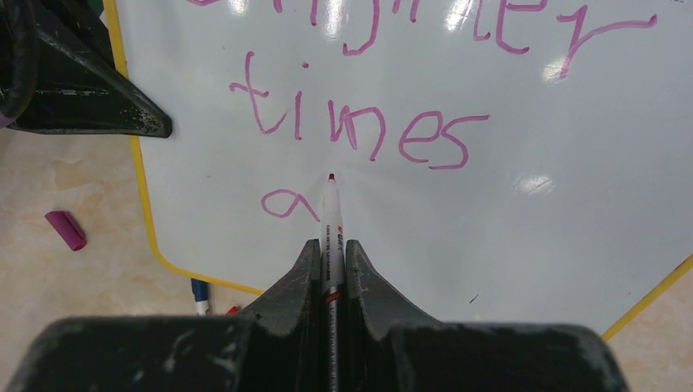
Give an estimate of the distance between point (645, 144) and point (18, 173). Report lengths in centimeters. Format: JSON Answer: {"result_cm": 48.0}
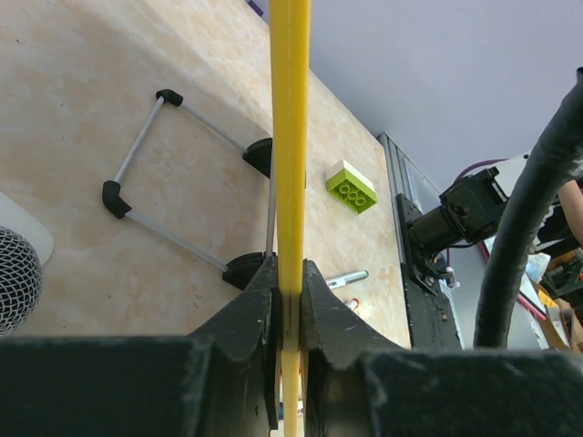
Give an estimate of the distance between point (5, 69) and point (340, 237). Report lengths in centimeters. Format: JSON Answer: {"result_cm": 34.4}
